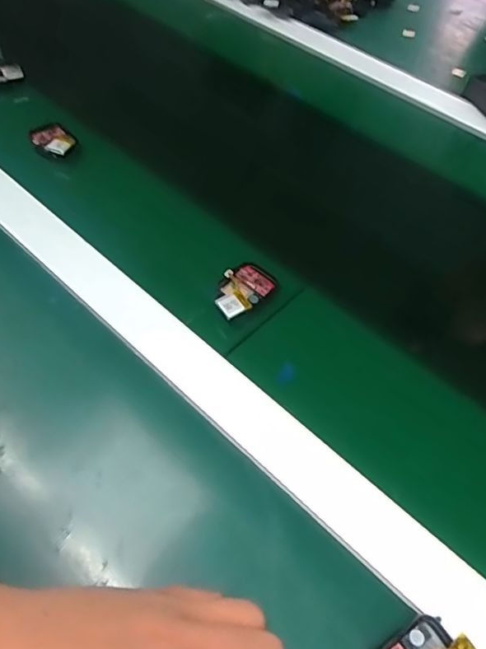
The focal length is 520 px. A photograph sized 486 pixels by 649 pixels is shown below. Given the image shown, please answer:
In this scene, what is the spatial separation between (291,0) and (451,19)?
24.8cm

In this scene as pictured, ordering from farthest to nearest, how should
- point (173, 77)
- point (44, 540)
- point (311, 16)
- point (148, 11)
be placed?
1. point (173, 77)
2. point (148, 11)
3. point (311, 16)
4. point (44, 540)

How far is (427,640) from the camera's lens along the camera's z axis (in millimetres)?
271

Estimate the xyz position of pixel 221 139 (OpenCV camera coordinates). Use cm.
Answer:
(-4.4, -36.9, 104.4)

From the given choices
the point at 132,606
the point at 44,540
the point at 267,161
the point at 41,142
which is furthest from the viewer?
the point at 267,161

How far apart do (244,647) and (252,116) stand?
96.2 cm

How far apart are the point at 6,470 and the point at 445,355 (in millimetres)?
920

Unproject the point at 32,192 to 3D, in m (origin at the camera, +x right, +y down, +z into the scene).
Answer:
(-0.196, -0.123, 0.487)

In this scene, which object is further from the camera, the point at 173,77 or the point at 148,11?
the point at 173,77

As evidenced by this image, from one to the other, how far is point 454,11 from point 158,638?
0.874 m

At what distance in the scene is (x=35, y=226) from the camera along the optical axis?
1.710ft

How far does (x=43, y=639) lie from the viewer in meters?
0.217

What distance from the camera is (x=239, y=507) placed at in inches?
24.76

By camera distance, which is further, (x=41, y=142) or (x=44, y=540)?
(x=41, y=142)

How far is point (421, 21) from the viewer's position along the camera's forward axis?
73.3 centimetres

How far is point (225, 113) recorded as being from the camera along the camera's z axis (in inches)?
39.71

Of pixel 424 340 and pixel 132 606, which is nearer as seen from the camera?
pixel 132 606

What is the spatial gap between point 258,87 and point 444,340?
2.019ft

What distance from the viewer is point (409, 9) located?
2.421ft

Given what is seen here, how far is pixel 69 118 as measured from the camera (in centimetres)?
51.1

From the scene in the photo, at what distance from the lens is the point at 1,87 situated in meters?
0.549

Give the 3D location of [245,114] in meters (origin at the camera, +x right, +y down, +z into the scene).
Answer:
(0.006, -0.410, 1.020)

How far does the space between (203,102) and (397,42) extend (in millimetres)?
400
